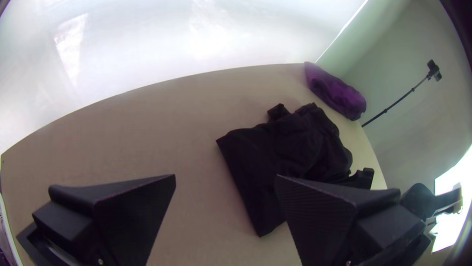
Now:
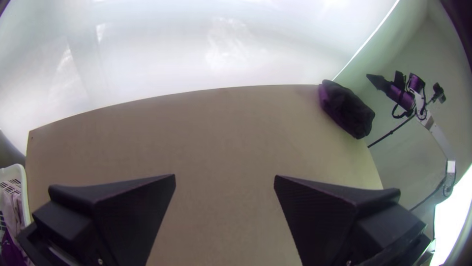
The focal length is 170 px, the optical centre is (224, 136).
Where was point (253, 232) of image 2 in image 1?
[234, 247]
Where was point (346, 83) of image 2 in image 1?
[334, 61]
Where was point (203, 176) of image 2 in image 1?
hidden
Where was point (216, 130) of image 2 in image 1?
[180, 127]
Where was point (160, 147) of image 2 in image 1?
[115, 156]
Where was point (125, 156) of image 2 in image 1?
[81, 171]
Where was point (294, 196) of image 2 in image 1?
on the gripper
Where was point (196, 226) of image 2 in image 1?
[165, 246]
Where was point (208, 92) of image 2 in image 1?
[170, 82]
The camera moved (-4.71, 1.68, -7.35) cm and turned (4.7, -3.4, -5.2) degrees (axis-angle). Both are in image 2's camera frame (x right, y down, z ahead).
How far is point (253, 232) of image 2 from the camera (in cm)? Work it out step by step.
In image 1: (234, 247)
Lens distortion: too large to triangulate
Estimated depth: about 30.5 cm
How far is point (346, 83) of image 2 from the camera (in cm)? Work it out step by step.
In image 1: (334, 61)
Lens distortion: too large to triangulate
Estimated depth: about 106.5 cm
